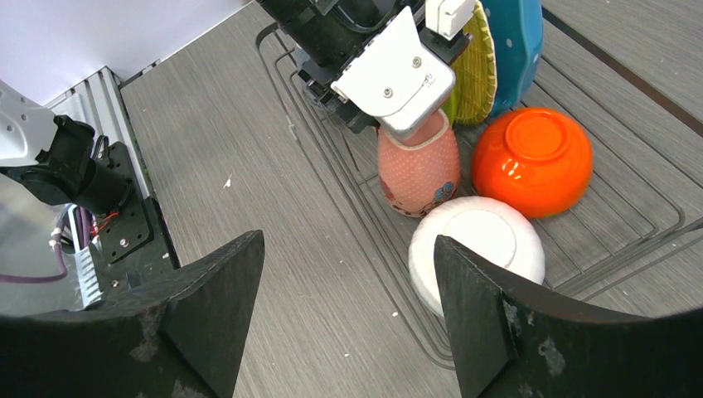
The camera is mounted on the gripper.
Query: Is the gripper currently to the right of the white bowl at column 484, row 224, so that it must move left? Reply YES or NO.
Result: NO
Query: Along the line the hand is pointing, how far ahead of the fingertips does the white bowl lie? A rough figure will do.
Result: Around 0.08 meters
